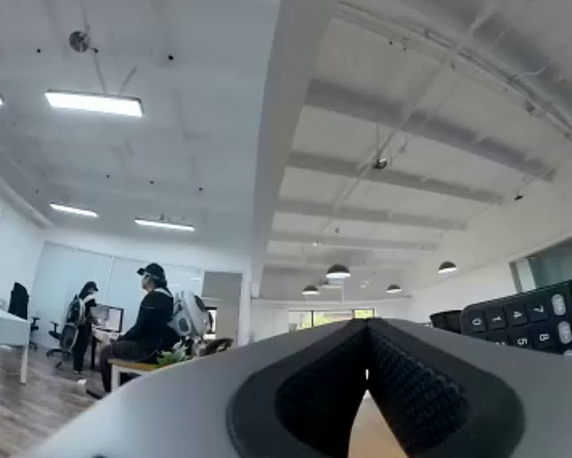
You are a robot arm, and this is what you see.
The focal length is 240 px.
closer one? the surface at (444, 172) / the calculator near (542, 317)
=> Between the calculator near (542, 317) and the surface at (444, 172), the nearer to the camera turns out to be the calculator near (542, 317).
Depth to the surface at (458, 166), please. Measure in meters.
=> In camera coordinates, the surface at (458, 166) has a depth of 3.78 m.
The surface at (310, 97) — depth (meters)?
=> The camera is separated from the surface at (310, 97) by 2.76 m.
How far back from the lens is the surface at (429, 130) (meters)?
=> In camera coordinates, the surface at (429, 130) has a depth of 2.95 m.
